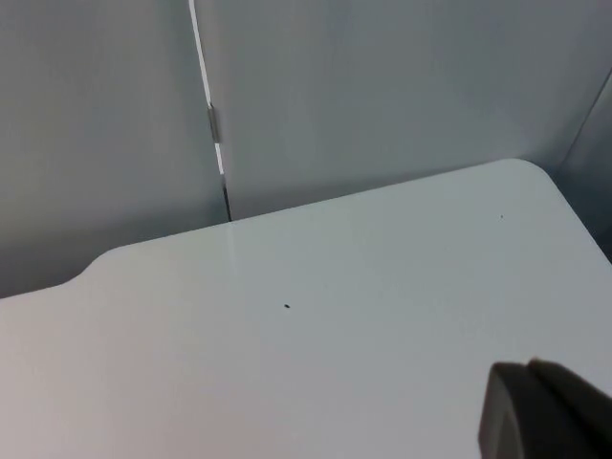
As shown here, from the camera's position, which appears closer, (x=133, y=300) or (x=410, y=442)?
(x=410, y=442)

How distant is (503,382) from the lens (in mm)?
110

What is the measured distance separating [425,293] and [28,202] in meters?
0.392

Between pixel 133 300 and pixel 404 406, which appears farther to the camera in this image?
pixel 133 300

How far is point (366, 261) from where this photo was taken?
59.2 cm

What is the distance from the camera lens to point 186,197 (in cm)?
60.9

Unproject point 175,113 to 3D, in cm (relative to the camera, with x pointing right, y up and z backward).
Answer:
(-11.5, 11.8, -51.8)

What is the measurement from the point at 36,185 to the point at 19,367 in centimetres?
16.6

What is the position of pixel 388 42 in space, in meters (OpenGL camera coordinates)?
(0.073, 0.177, -0.509)

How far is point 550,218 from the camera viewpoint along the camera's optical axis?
62.5 centimetres

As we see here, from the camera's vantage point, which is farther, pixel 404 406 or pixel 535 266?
pixel 535 266

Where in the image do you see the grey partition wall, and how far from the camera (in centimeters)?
(382, 85), 54.7 centimeters

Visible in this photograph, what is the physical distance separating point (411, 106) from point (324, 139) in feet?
0.299

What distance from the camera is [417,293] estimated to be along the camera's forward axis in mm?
571

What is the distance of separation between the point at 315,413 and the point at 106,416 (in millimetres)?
177

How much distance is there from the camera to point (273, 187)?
2.062 feet

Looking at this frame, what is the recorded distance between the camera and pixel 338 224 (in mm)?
619

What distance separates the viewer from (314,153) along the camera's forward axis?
601 mm
